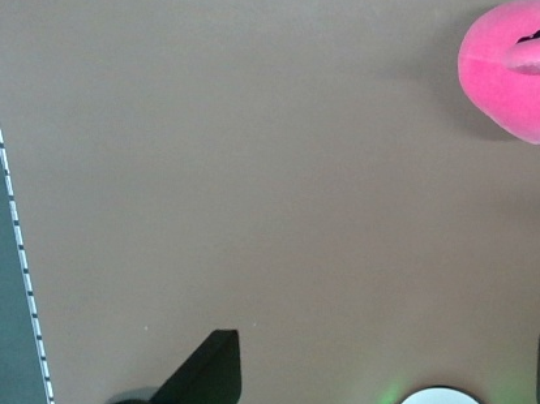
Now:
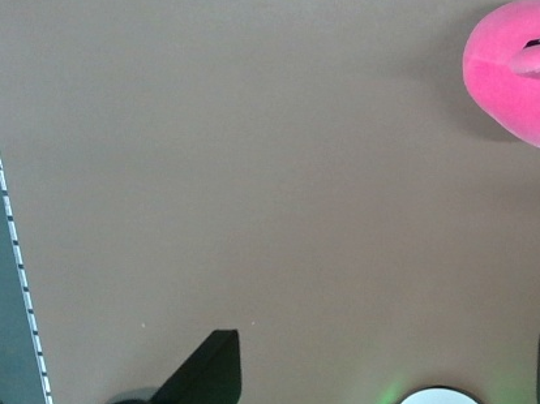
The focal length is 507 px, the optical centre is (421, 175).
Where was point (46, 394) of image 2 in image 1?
[48, 398]
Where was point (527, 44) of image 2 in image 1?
[519, 41]
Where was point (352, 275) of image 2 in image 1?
[352, 275]
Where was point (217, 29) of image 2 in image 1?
[219, 34]
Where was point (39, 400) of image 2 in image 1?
[41, 402]
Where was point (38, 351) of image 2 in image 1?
[41, 355]
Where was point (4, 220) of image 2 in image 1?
[10, 225]
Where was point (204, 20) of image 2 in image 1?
[206, 25]
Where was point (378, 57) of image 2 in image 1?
[376, 60]
